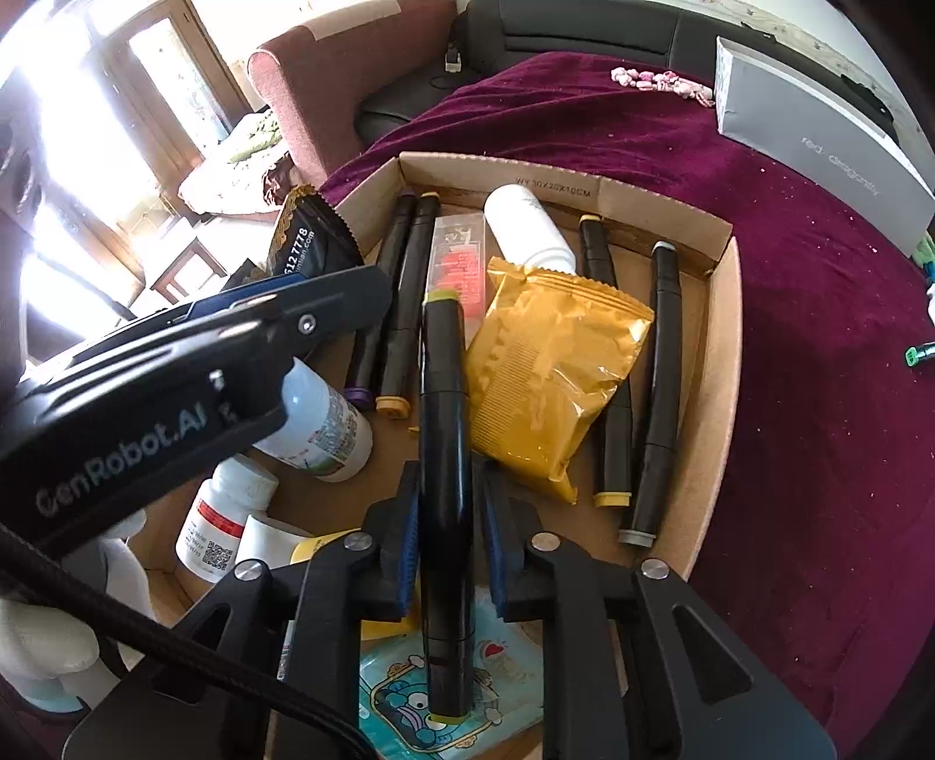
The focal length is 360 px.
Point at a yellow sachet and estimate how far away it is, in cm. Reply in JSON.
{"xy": [550, 375], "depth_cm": 11.0}
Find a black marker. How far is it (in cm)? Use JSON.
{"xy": [445, 456], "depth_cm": 10.5}
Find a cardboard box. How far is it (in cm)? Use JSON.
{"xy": [717, 328], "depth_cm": 12.1}
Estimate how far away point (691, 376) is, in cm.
12.9
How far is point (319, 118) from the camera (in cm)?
86.5
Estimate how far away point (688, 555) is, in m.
0.079
